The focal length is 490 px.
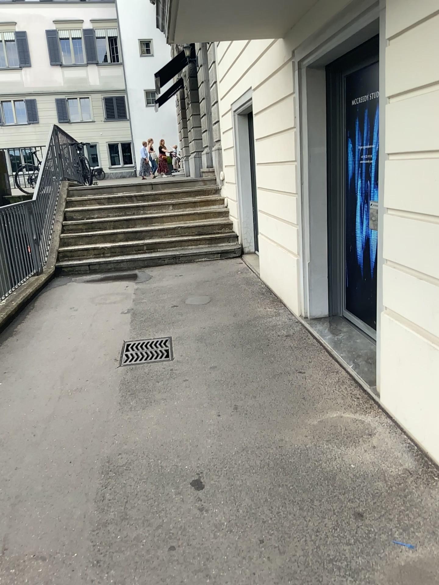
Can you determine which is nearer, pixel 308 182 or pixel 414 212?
pixel 414 212

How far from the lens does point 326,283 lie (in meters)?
4.34

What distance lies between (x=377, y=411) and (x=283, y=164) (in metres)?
2.55

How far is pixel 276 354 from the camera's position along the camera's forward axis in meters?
3.69

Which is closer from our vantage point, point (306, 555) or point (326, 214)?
point (306, 555)

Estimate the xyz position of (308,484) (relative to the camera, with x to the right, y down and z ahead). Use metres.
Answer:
(0.40, 0.89, 2.18)

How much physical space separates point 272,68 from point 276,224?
1464 millimetres

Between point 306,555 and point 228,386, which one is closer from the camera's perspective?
point 306,555

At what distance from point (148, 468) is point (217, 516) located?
0.50 metres

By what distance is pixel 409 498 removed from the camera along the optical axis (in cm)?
205

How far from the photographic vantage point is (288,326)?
4.27 metres

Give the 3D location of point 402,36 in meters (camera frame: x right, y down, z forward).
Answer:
(0.83, -1.13, 2.19)

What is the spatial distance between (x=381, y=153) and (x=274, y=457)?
5.26ft

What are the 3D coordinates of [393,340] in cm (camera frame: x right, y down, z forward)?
(93, 29, 260)

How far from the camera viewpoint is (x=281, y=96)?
4.39 meters

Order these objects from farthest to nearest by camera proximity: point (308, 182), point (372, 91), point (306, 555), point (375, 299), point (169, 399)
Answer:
point (308, 182)
point (375, 299)
point (372, 91)
point (169, 399)
point (306, 555)

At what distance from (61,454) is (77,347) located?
1674mm

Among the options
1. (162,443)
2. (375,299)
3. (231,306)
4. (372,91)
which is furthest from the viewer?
(231,306)

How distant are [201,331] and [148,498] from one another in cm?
223

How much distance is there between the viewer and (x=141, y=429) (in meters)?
2.76

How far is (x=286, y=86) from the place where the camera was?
13.9 ft

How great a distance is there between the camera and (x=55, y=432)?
2.80 meters

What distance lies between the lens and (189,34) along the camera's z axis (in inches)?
155
